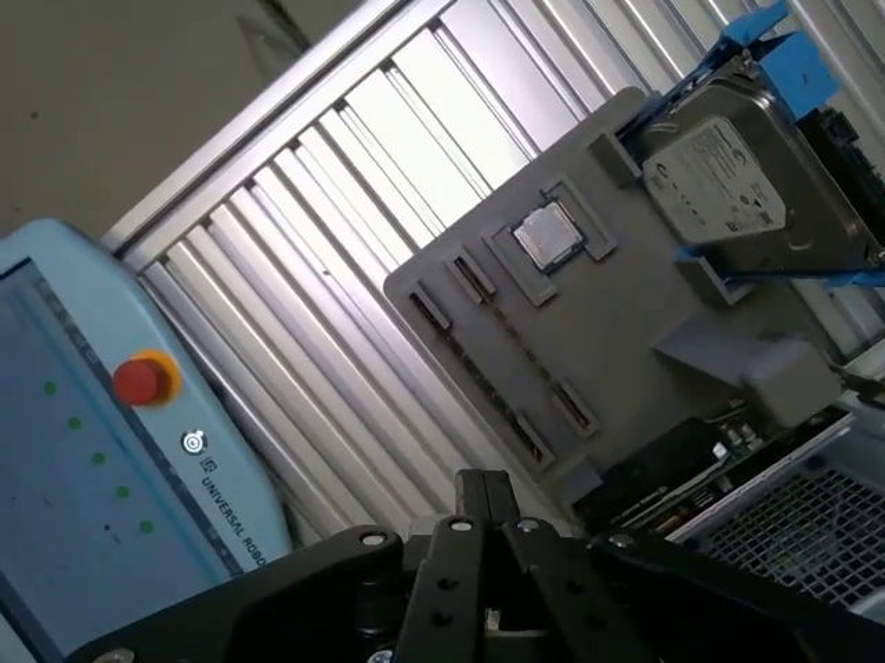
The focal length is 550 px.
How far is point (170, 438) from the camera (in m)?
0.352
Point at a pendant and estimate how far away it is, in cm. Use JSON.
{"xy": [83, 525], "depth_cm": 36.9}
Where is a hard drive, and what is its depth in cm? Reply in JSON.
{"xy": [719, 171], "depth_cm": 25.4}
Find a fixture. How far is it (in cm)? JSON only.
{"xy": [622, 318], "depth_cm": 35.4}
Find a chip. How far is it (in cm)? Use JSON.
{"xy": [549, 239], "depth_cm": 33.9}
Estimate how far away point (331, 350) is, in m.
0.375
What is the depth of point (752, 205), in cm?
24.8
